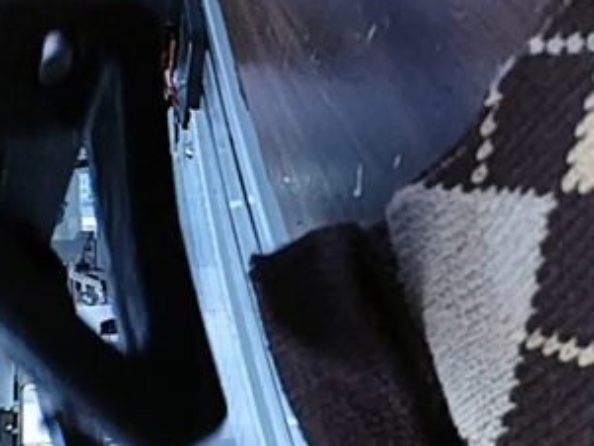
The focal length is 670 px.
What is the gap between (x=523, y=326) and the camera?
74 mm

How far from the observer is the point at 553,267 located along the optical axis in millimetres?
70

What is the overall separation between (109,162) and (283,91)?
11.0cm

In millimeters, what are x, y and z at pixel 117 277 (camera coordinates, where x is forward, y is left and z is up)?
(99, 27, -8)

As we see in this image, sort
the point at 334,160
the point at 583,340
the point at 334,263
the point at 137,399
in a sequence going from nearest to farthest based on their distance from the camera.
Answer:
the point at 583,340 < the point at 137,399 < the point at 334,263 < the point at 334,160

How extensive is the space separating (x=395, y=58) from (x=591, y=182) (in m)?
0.069

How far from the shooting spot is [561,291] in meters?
0.068

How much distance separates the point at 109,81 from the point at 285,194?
105 millimetres

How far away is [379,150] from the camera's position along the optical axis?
5.34 inches

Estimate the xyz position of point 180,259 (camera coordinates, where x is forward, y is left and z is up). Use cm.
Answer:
(10.2, 1.8, -0.5)

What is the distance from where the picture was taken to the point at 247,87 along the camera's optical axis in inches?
10.40

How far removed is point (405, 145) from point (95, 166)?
0.056 meters

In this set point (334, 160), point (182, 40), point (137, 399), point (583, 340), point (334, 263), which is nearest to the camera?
point (583, 340)

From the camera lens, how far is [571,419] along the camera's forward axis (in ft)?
0.214

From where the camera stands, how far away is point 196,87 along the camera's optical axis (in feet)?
1.302

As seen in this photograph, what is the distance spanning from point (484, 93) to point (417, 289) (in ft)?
0.101

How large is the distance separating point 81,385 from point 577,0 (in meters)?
0.076

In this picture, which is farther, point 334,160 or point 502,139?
point 334,160

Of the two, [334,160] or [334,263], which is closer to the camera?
[334,263]

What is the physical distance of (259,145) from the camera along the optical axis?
0.245m

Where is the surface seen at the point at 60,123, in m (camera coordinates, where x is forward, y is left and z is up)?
(0.108, 0.040, 0.016)

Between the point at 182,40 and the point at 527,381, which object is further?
the point at 182,40

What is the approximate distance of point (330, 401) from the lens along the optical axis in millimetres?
99
